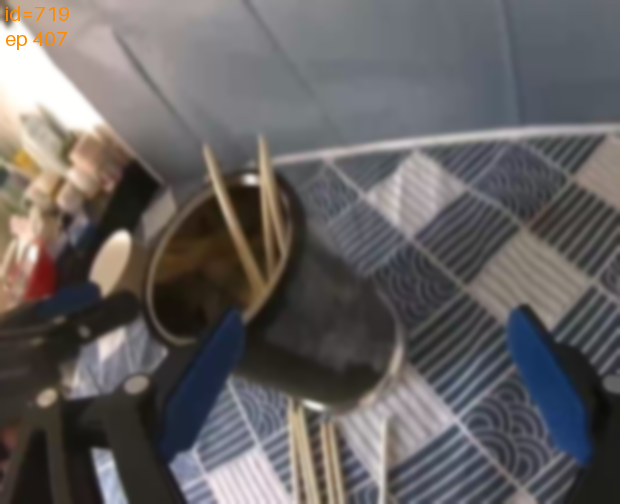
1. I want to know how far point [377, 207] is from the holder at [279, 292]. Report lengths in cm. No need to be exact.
~22 cm.
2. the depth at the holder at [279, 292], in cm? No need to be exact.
~14 cm.
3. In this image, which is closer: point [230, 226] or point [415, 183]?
Point [230, 226].
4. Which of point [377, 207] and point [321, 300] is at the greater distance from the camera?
Point [377, 207].
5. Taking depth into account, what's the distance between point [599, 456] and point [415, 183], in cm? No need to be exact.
~32 cm.
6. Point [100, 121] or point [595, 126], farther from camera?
Point [100, 121].
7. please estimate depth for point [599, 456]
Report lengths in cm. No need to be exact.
~4 cm.
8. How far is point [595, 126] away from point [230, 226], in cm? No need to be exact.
~34 cm.
